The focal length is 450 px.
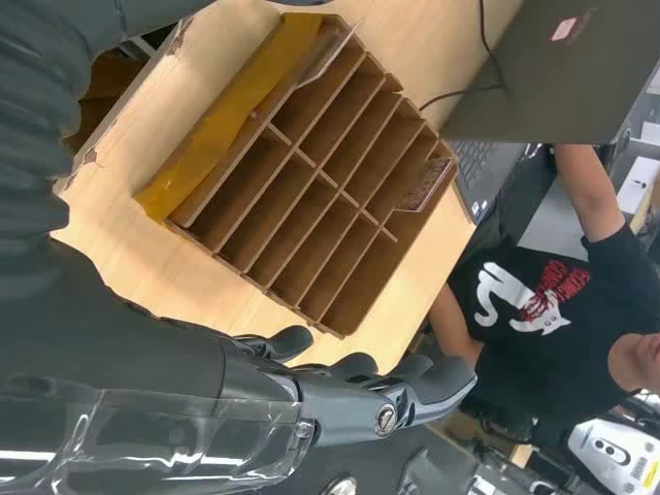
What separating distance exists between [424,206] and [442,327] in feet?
2.76

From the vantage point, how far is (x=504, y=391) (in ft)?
3.43

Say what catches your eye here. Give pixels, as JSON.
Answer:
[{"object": "holder", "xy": [302, 197]}]

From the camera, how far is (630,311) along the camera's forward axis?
959 mm

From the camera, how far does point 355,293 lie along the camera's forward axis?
1.302 ft

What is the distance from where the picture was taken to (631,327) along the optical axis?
946 millimetres

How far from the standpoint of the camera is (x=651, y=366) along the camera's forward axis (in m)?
0.85

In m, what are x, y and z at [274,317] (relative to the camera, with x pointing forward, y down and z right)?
(0.513, 0.080, -0.062)

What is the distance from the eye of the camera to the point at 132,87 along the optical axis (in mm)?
335

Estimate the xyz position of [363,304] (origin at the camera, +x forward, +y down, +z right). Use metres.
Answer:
(0.391, 0.051, 0.030)

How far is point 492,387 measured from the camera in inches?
42.13

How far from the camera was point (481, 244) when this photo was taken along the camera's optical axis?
1.21m
